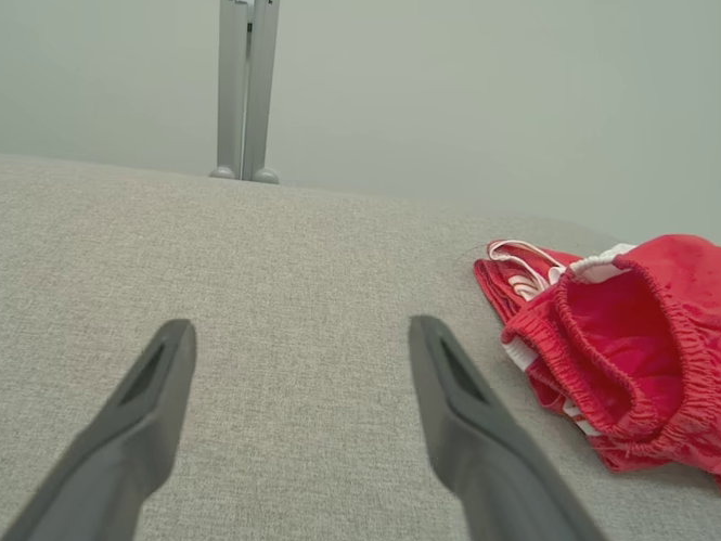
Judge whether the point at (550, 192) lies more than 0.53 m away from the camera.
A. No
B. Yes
B
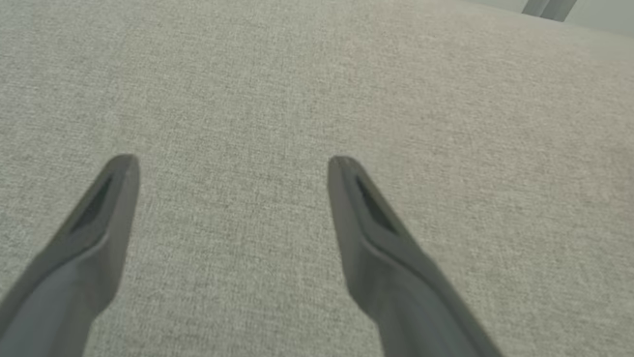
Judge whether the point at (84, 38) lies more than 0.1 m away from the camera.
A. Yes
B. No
A
